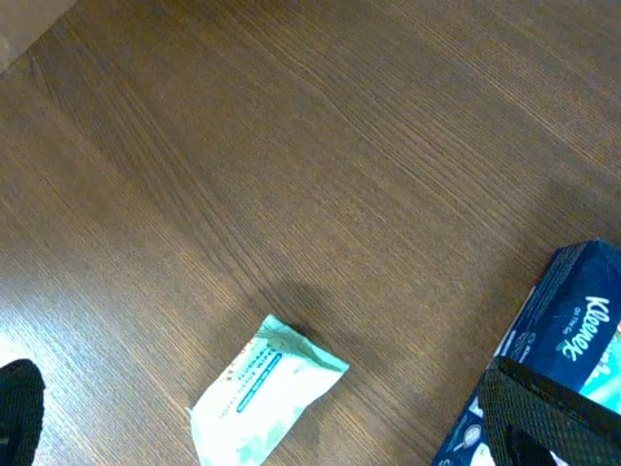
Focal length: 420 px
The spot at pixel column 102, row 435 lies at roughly 326 mm from the camera.
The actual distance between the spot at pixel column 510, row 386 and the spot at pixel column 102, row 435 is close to 349 mm.
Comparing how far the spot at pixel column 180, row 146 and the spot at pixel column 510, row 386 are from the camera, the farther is the spot at pixel column 180, row 146.
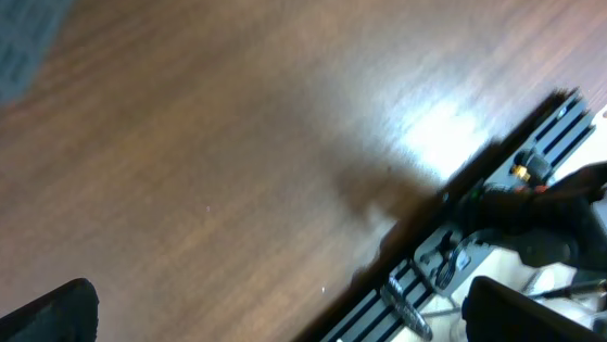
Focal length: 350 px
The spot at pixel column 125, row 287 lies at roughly 307 mm from the camera.
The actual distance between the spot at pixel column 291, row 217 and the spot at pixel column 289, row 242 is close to 25 mm.
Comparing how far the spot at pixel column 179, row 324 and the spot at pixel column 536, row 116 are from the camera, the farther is the spot at pixel column 536, row 116.
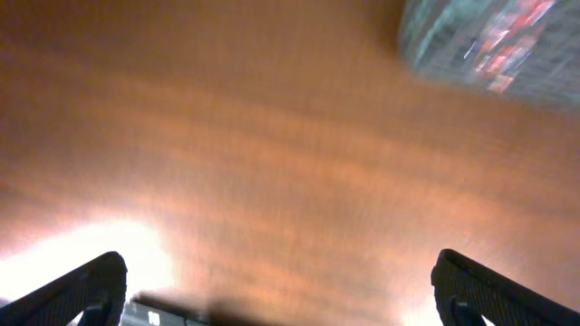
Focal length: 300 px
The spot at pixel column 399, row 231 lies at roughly 402 mm from the camera.
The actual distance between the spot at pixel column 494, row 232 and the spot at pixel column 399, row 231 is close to 127 mm.
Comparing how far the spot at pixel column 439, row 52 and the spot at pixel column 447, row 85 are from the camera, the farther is the spot at pixel column 447, row 85.
